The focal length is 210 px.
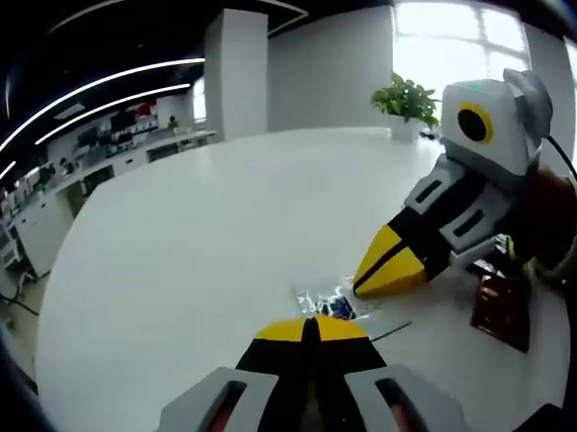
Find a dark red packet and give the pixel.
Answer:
(500, 309)

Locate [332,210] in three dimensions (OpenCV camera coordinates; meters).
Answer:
(0.051, -0.007, 0.245)

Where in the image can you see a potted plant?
(408, 104)

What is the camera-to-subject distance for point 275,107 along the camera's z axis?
11.596 ft

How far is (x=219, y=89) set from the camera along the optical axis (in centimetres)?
231.2

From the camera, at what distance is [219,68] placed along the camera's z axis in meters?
2.175

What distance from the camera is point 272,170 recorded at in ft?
1.327

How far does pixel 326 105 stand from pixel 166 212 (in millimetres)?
3031

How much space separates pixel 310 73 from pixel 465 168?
338.4 centimetres

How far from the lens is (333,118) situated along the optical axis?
9.007 feet

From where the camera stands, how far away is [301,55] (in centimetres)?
267.4

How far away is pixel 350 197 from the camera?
0.908 feet

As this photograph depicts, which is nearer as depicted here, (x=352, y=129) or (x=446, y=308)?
(x=446, y=308)

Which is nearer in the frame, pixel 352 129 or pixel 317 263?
pixel 317 263

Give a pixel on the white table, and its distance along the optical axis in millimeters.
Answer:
(209, 228), 223 millimeters

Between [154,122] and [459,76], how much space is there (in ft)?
19.947

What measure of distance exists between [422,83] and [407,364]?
2.632 metres

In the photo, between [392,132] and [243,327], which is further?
[392,132]

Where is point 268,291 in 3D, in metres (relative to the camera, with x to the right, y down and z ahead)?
(-0.015, 0.053, 0.142)

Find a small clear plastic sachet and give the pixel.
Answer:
(330,302)

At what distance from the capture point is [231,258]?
0.578 feet
